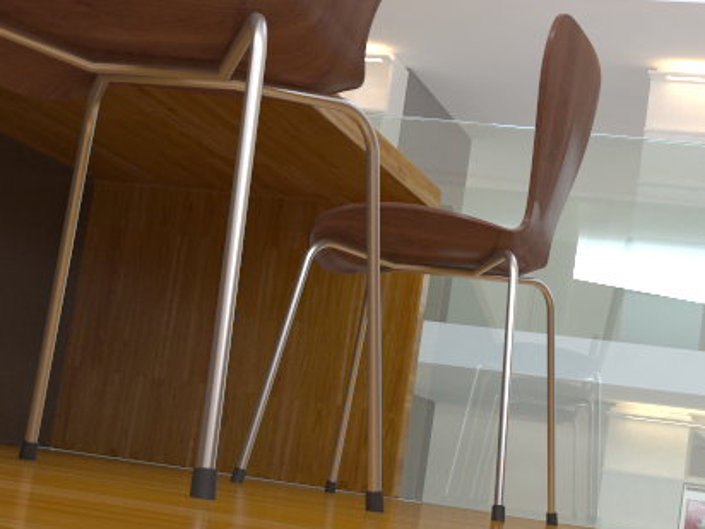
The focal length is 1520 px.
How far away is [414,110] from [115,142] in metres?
7.63

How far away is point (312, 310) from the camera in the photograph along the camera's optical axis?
2.97 m

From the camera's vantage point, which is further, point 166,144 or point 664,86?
point 664,86

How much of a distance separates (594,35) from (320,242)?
6.94m

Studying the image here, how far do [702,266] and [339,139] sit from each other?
868 millimetres

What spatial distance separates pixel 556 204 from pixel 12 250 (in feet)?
3.75

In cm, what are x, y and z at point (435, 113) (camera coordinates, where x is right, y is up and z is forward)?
(59, 107, 1077)

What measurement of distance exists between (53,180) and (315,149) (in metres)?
0.69

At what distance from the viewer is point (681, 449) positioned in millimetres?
2868

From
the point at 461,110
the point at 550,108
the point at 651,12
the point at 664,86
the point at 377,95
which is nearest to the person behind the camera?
the point at 550,108

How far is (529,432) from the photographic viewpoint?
2.93 metres

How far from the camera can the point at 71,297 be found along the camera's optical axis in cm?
311

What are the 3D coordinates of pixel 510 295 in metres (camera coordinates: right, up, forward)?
(0.21, -0.04, 2.01)

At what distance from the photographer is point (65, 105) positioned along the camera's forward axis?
249cm

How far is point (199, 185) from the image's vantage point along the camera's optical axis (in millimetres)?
3045

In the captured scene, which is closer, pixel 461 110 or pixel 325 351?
pixel 325 351

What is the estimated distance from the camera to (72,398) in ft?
10.1

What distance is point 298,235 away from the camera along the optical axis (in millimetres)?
3004

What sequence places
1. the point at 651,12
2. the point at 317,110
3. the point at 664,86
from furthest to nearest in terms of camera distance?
the point at 664,86
the point at 651,12
the point at 317,110

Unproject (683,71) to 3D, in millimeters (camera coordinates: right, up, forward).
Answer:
(2016, 1176, 9200)

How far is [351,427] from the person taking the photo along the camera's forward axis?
2901 mm

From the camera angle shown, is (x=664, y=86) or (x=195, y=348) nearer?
(x=195, y=348)

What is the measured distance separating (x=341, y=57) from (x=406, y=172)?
1.42m
